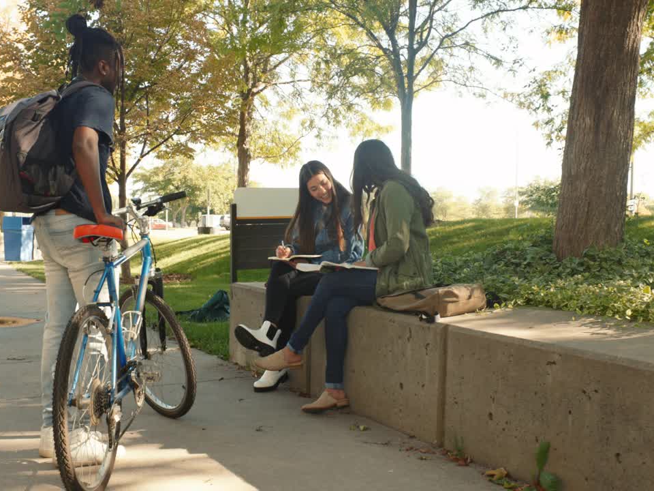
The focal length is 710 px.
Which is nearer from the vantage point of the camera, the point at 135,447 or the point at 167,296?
the point at 135,447

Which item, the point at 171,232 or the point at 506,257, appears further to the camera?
the point at 171,232

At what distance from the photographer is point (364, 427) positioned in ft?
14.3

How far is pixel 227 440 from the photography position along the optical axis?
4.14 meters

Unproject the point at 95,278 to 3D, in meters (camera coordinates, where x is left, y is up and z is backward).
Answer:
(1.21, -0.17, -3.76)

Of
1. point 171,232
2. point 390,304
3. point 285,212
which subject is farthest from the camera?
point 171,232

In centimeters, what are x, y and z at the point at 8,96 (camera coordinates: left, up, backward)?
(632, 295, -1424)

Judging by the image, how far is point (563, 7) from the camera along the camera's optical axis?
49.7 feet

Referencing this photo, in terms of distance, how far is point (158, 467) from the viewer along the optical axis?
12.1 feet

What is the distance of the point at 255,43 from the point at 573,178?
38.7 feet

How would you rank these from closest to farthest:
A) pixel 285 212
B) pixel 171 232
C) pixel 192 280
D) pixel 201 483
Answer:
pixel 201 483
pixel 285 212
pixel 192 280
pixel 171 232

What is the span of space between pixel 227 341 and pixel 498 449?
410 cm

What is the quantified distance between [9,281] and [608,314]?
12916mm

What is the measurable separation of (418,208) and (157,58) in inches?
419

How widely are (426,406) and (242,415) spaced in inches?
51.6

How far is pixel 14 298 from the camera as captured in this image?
1134 centimetres

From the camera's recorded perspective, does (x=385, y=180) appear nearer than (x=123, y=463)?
No

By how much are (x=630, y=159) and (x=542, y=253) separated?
1242 mm

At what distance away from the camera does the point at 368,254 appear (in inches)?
182

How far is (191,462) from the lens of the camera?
376 centimetres

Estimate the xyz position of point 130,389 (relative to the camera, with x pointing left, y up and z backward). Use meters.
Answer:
(1.08, -0.79, -3.93)

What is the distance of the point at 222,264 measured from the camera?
17.1 metres

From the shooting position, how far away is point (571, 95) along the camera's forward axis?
6.75m
